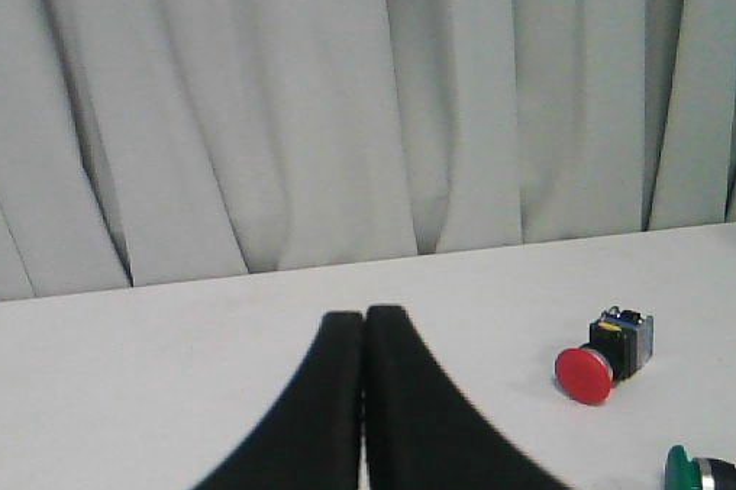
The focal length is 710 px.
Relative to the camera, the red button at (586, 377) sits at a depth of 0.478 m.
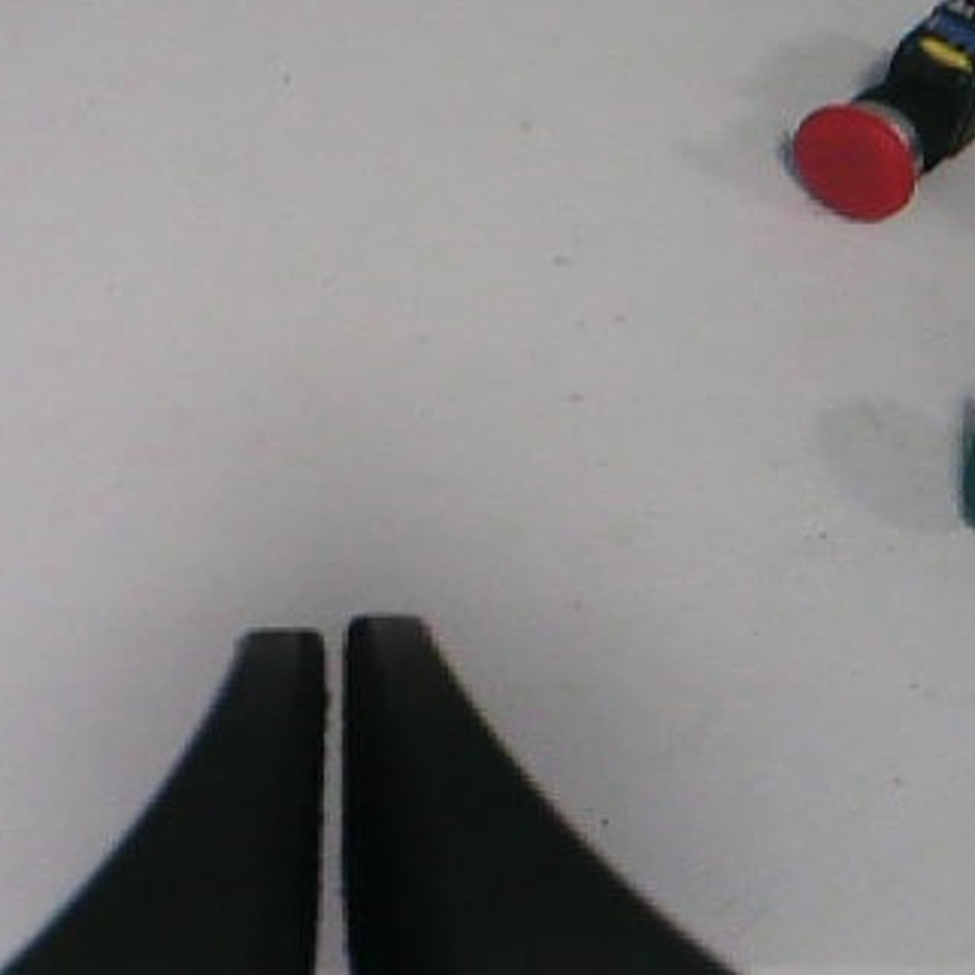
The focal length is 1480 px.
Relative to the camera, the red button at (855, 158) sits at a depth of 0.430 m.
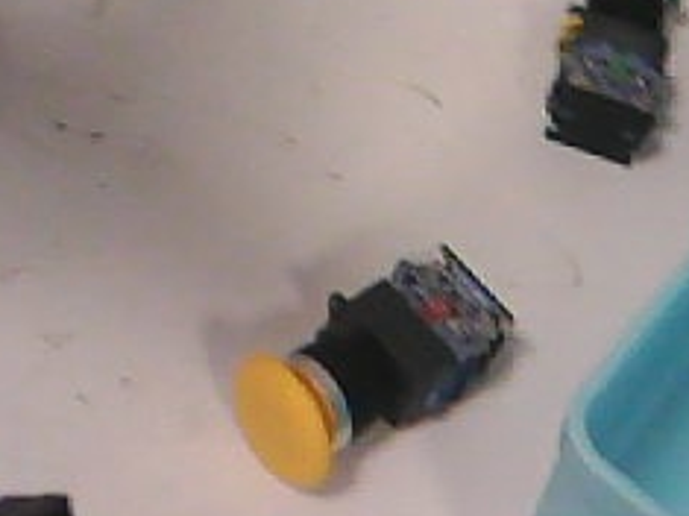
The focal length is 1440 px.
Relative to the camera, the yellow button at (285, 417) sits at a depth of 0.393 m.
